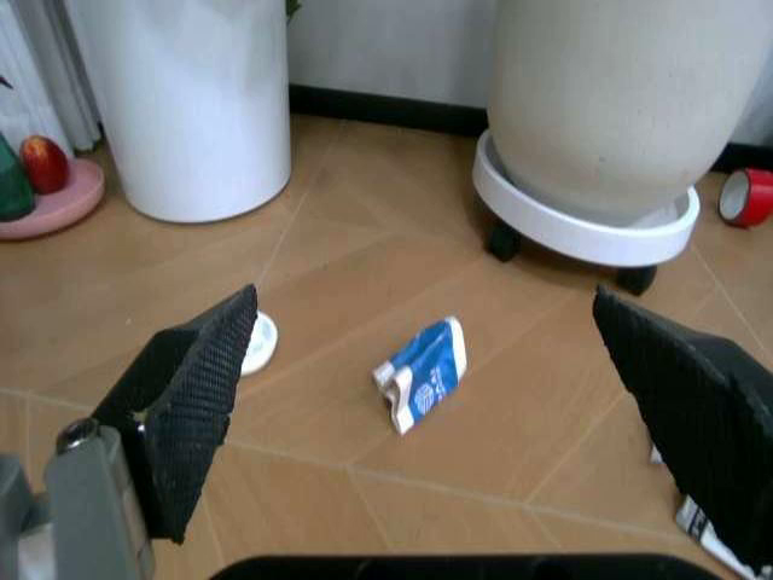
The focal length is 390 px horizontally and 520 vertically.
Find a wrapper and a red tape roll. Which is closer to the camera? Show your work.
Wrapper: at (423, 375), depth: about 47.7 cm
Red tape roll: at (748, 195), depth: about 78.3 cm
Compare the depths: 47.7 < 78.3
Answer: wrapper
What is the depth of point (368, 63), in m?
1.063
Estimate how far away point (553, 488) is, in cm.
43.8
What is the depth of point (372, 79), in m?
1.078
